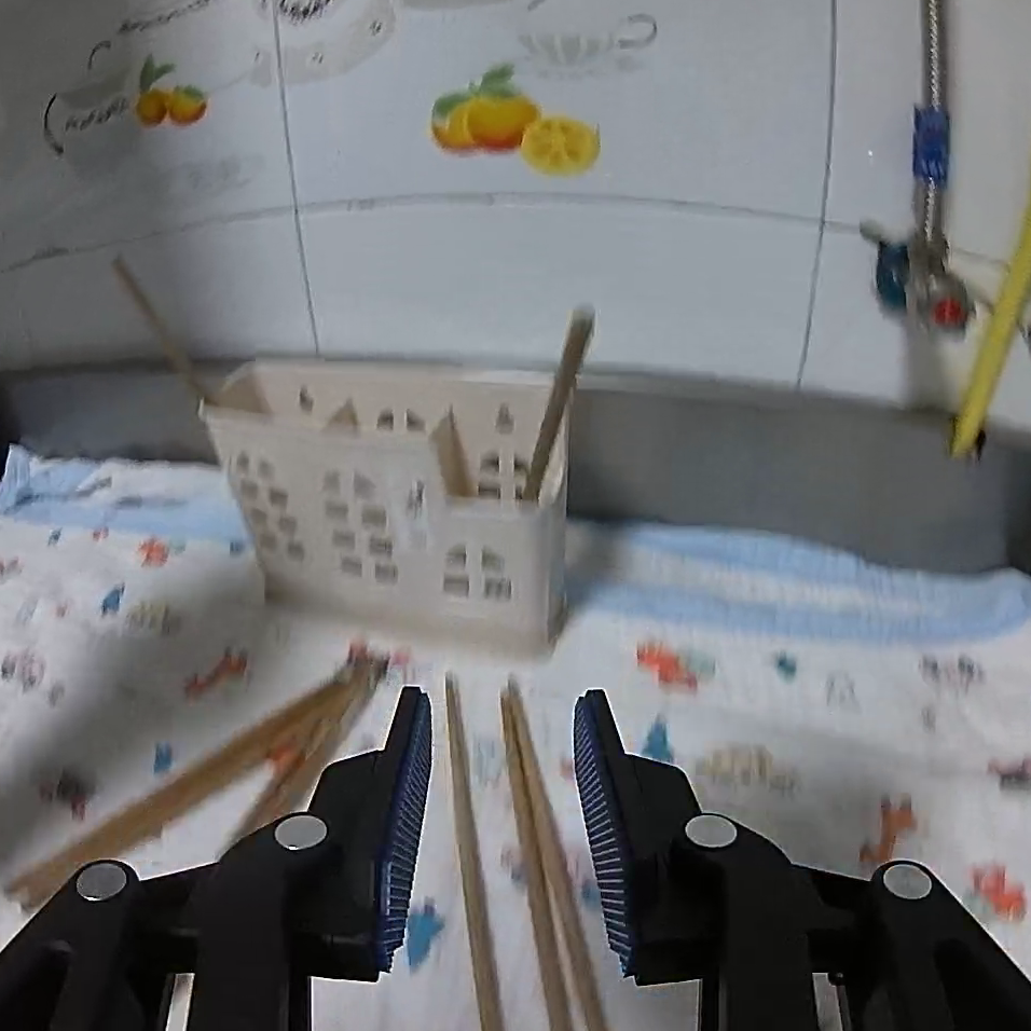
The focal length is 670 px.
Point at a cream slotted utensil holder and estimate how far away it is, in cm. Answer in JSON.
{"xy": [388, 511], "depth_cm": 32.5}
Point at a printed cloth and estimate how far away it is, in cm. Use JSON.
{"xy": [821, 780], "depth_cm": 29.4}
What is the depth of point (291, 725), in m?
0.339
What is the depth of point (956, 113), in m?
0.248
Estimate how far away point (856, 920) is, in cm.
6.3
